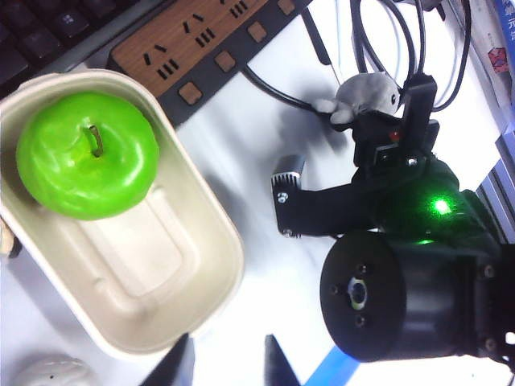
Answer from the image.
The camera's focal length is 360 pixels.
Query: State the up/down offset of the power strip at <200, 48> from the gripper's pointing line in the gripper frame.
Options: 0.040m up | 0.040m down
Result: 0.040m up
Query: Say whether the arm needs to shift left or right to align with the light-grey plush octopus at <367, 92>.
Options: left | right
Result: right
Query: Exercise: find the lateral displacement from the fingertips to the power strip at <200, 48>.
Options: 0.043m right | 0.043m left
Result: 0.043m left
